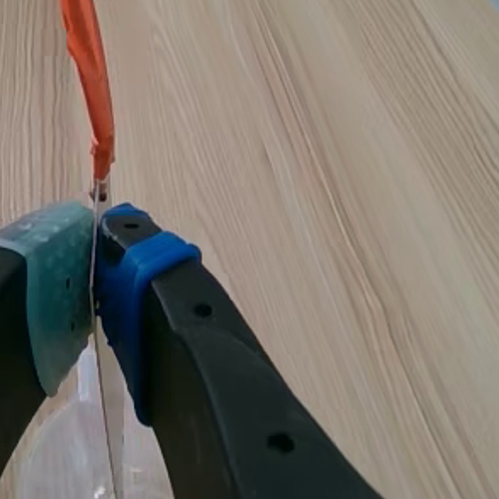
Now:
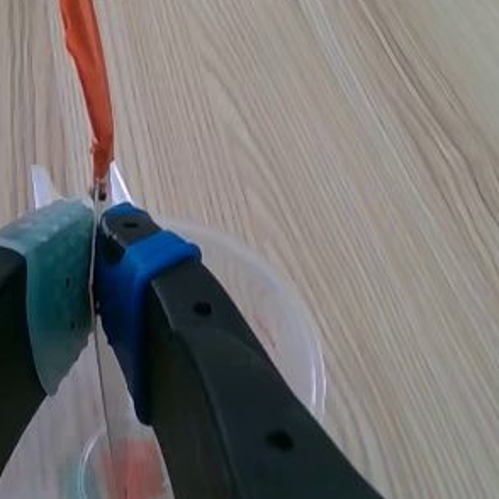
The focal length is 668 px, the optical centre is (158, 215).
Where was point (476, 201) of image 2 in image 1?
[387, 340]
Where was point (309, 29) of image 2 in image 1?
[278, 192]
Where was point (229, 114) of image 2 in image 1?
[213, 262]
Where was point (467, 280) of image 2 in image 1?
[373, 402]
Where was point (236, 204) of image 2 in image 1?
hidden
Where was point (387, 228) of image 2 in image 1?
[320, 358]
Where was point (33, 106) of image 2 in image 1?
hidden
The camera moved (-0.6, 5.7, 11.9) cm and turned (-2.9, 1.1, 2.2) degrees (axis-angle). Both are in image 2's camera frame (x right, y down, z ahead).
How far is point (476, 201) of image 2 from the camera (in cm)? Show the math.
Match in image 1: (387, 340)
Lens distortion: small
With the camera's turn undone = (387, 340) rotated by (2.9, -1.1, -2.2) degrees = (375, 296)
Disparity in x = 375 − 476 = -101 px
Pixels from centre = 375 − 158 = 217 px
Depth = (focal length × move right − pixels from centre × move ahead) / disparity = (668 × (-0.6) − 217 × 11.9) / (-101) = (-400.8 − 2582.3) / (-101) = -2983.1 / (-101) = 29.5 cm
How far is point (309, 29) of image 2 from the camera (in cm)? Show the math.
Match in image 1: (278, 192)
Lens distortion: small
With the camera's turn undone = (278, 192) rotated by (2.9, -1.1, -2.2) degrees = (264, 154)
Disparity in y = 154 − 29 = 125 px
Pixels from centre = 154 − 215 = -61 px
Depth = (focal length × move down − pixels from centre × move ahead) / disparity = (668 × 5.7 − (-61) × 11.9) / 125 = (3807.6 − (-725.9)) / 125 = 4533.5 / 125 = 36.3 cm
